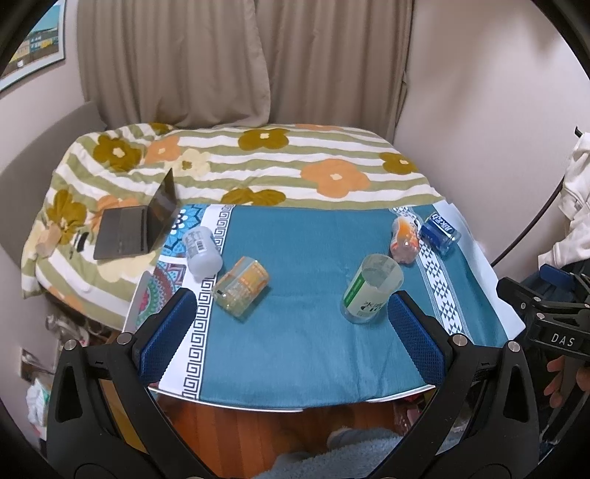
Am I right that the table at (295, 350) is closer to the camera than pixel (429, 153), or not?
[A] No
[B] Yes
[B] Yes
Am I right that the laptop at (138, 225) is closer to the camera than pixel (350, 269), or not?
[A] Yes
[B] No
[B] No
Am I right that pixel (432, 346) is closer to the camera than pixel (191, 268), or not?
[A] No
[B] Yes
[B] Yes
Am I right that pixel (367, 260) is closer to the camera than pixel (219, 42), or not?
[A] No
[B] Yes
[B] Yes
Estimate the distance between the camera and pixel (321, 118).
[A] 56.6 inches
[B] 26.2 inches
[C] 263.7 inches
[D] 122.1 inches
[A] 56.6 inches
Find the real distance, not the image one, between the table at (295, 350) and the laptop at (138, 225).
[A] 52.8 inches
[B] 96.7 inches
[C] 28.8 inches
[D] 15.7 inches
[C] 28.8 inches
I want to know how far pixel (191, 268) is from pixel (350, 269).
[A] 18.6 inches
[B] 6.5 inches
[C] 11.0 inches
[D] 31.6 inches
[C] 11.0 inches
